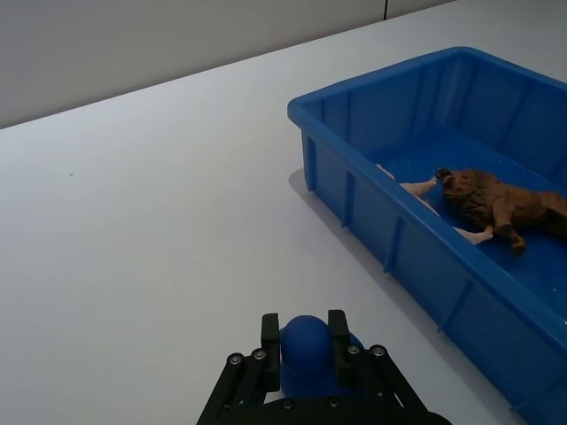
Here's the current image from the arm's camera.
### Where along the depth axis is the surface at <168, 235>, counting from the camera?
In this image, the depth of the surface at <168, 235> is roughly 25.2cm.

### how far away is the surface at <370, 301> from the small blue ball seen at <307, 346>
The 3D distance between the small blue ball seen at <307, 346> and the surface at <370, 301> comes to 6.3cm.

### Say the depth of the small blue ball seen at <307, 346>.
Looking through the camera, the small blue ball seen at <307, 346> is about 15.7cm away.

### Estimate the distance between the camera and the surface at <492, 360>.
The surface at <492, 360> sits 16.0cm from the camera.

